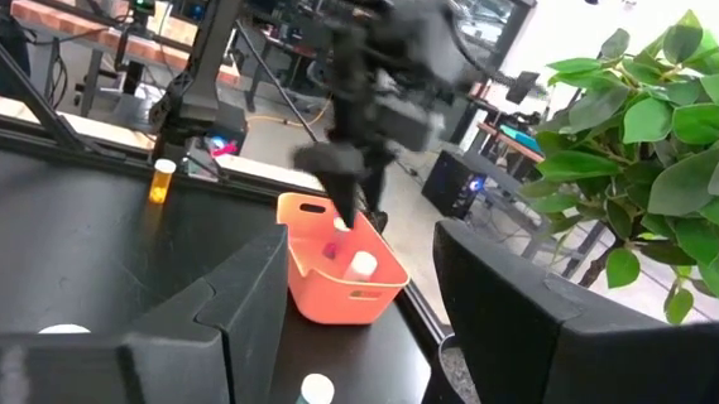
How far away from the fingertips is the white cap at column 317, row 385 in inches? Roughly is fine.
Answer: The white cap at column 317, row 385 is 11 inches away.
